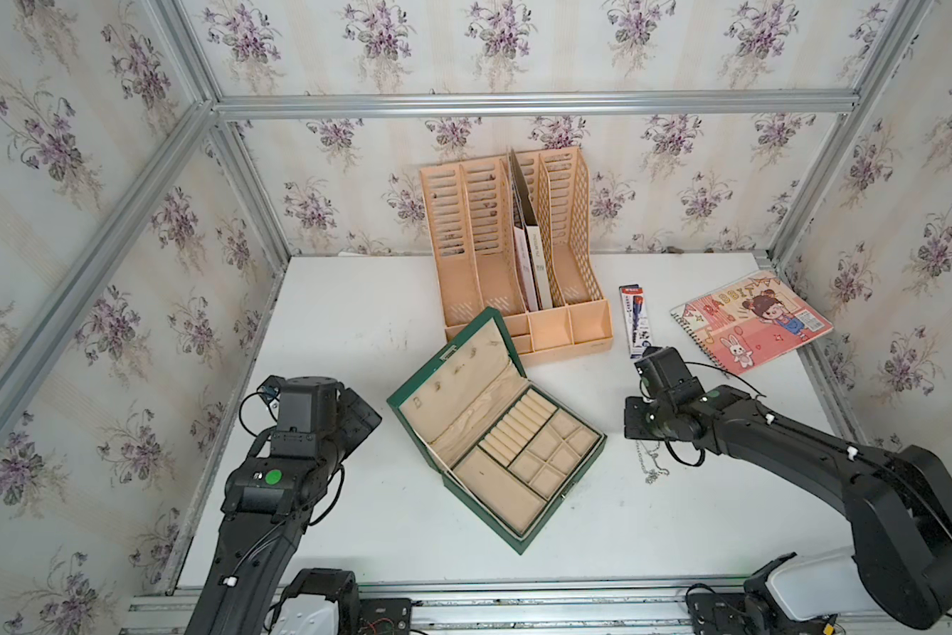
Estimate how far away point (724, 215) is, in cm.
120.0
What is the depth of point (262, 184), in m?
1.119
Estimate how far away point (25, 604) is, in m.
0.611
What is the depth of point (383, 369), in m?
1.030
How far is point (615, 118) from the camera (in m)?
1.029
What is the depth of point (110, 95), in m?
0.752
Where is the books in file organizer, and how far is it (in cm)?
(532, 254), 90.2 cm
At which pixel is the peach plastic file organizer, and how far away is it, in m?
(470, 211), 1.131 m
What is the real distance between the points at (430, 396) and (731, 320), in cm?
67.4
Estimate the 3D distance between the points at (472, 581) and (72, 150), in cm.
82.2
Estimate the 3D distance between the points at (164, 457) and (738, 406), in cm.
88.2
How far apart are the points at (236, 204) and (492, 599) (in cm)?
90.0
